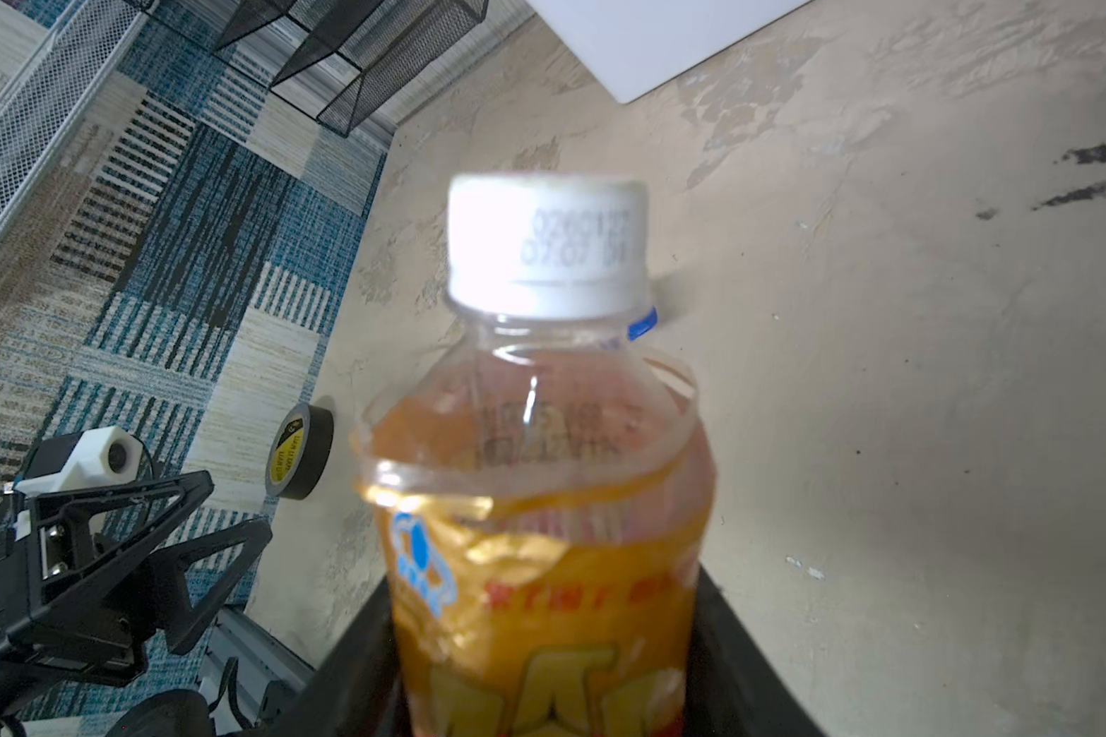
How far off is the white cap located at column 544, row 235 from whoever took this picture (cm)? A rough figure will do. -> 6
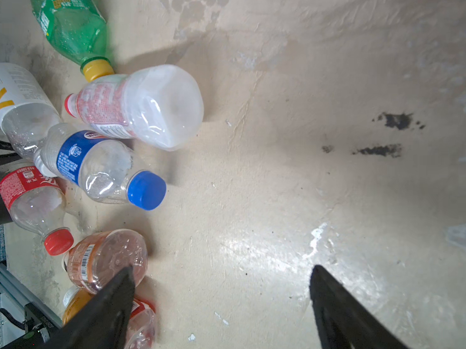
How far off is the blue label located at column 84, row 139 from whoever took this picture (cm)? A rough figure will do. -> 21
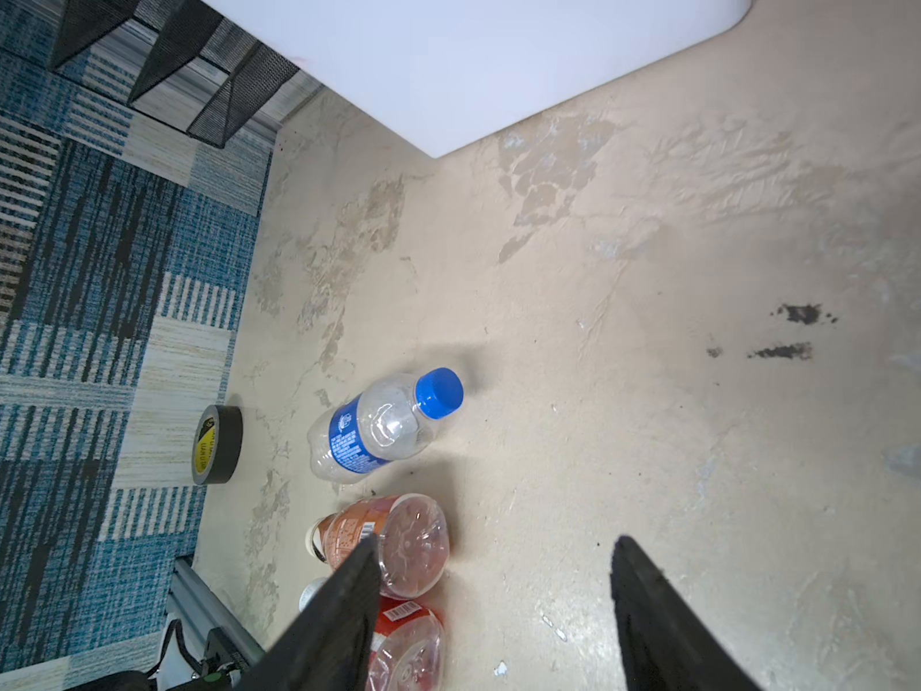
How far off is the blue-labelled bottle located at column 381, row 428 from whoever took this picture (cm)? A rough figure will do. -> 27
